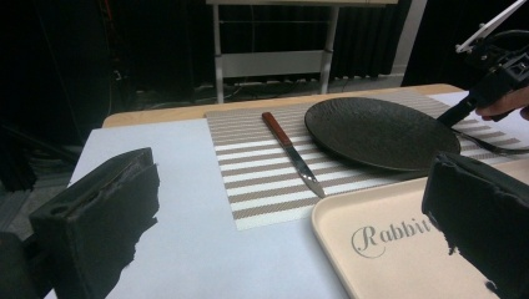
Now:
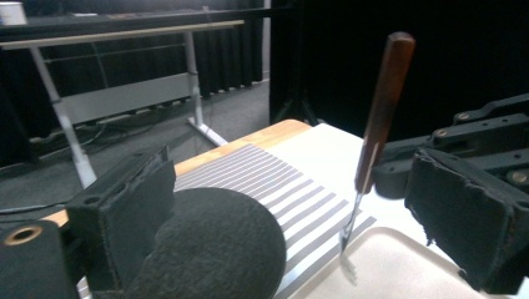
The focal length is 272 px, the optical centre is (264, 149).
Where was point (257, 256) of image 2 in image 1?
[430, 145]
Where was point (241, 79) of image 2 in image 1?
[368, 69]
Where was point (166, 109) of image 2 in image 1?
[292, 84]
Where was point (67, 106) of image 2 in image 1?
[224, 62]
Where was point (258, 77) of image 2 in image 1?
[386, 71]
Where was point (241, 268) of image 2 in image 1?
[415, 148]
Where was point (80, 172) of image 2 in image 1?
hidden
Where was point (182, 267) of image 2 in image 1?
[365, 137]
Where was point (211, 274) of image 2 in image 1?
[390, 146]
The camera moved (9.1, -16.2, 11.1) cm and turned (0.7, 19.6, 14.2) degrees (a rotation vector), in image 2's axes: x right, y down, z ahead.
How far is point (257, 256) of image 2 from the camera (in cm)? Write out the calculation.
Match in image 1: (430, 145)
Lens distortion: small
Corrected for the turn = (430, 145) rotated by (-0.7, -19.6, -14.2) degrees = (317, 124)
Shift in y = 124 − 256 = -132 px
Pixels from centre = 124 − 149 = -25 px
Depth = (focal length × move down − pixels from centre × move ahead) / shift = (272 × (-16.2) − (-25) × 11.1) / (-132) = (-4406.4 − (-277.5)) / (-132) = -4128.9 / (-132) = 31.3 cm
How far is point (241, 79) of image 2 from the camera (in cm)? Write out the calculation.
Match in image 1: (368, 69)
Lens distortion: small
Corrected for the turn = (368, 69) rotated by (-0.7, -19.6, -14.2) degrees = (250, 66)
Shift in y = 66 − 79 = -13 px
Pixels from centre = 66 − 149 = -83 px
Depth = (focal length × move down − pixels from centre × move ahead) / shift = (272 × (-16.2) − (-83) × 11.1) / (-13) = (-4406.4 − (-921.3)) / (-13) = -3485.1 / (-13) = 268.1 cm
